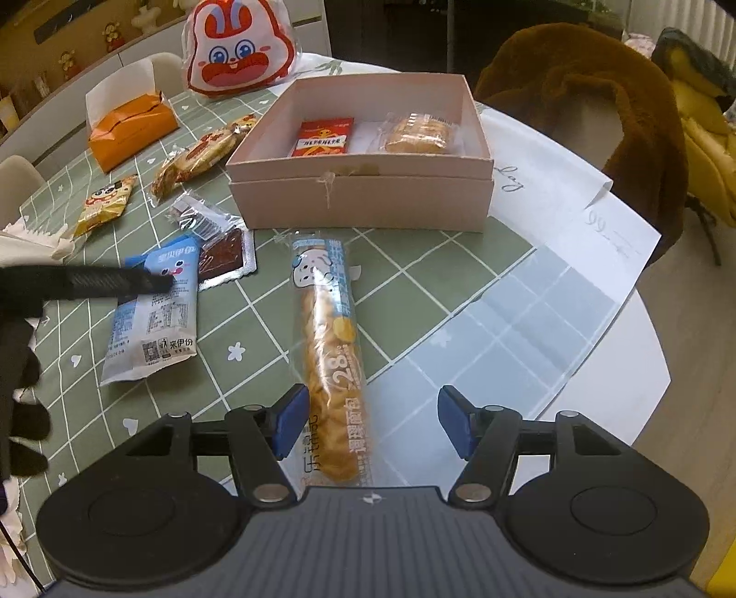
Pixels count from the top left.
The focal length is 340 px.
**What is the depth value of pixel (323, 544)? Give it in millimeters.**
44 mm

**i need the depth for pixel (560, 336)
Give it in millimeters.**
208 mm

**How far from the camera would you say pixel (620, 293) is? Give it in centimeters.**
22.1 cm

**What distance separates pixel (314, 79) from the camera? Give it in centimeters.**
32.8 cm

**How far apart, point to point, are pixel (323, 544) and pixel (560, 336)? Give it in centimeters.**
21.3 cm

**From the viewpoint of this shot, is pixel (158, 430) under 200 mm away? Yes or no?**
yes

